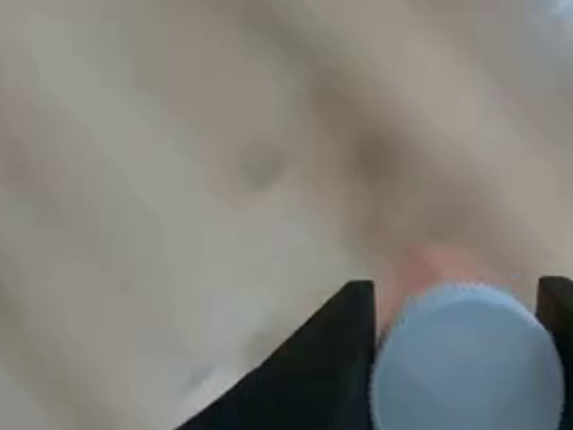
Work out how far the small medicine bottle seen at 465,384 is from the camera's viewpoint. In mm, please. Return JSON.
=> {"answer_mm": 87}
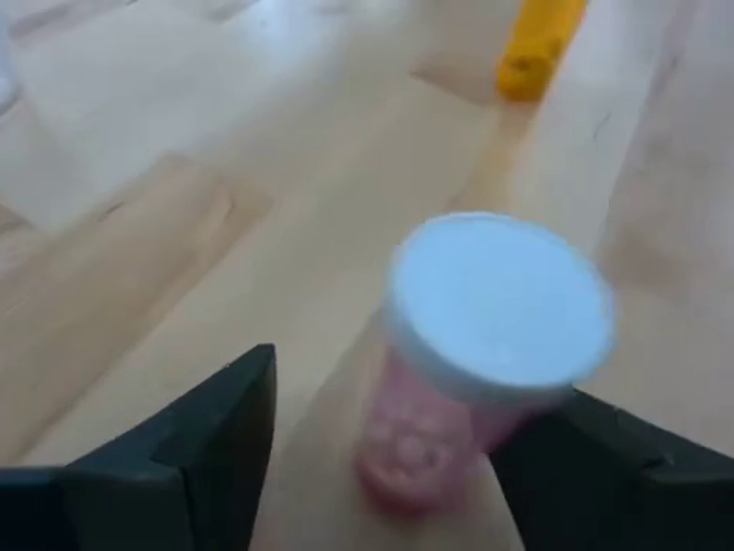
Work out how far the spot at 609,58 is from the camera's viewpoint. In mm, please. Return JSON.
=> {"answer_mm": 240}
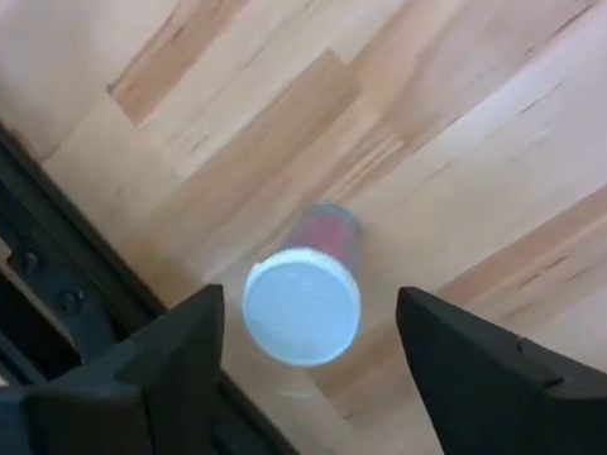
Work out how far the spot at 173,420 is from the camera's viewpoint. In mm, please. Return JSON.
=> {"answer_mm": 68}
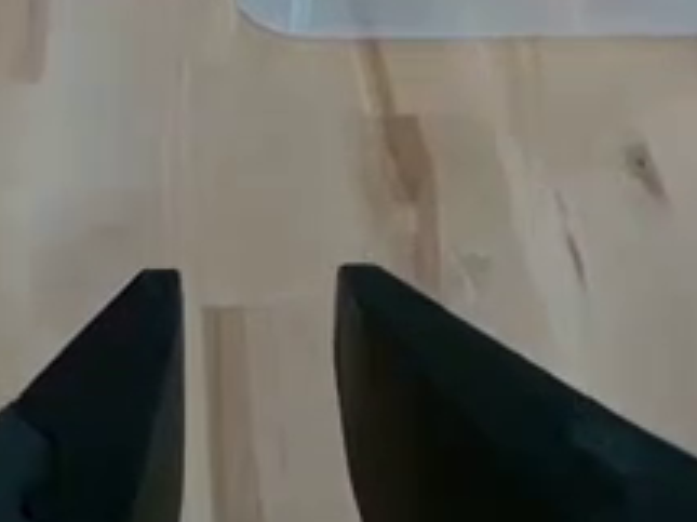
Work out how far the spot at 134,66 is from the camera's viewpoint. In mm, please. Return JSON.
=> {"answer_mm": 310}
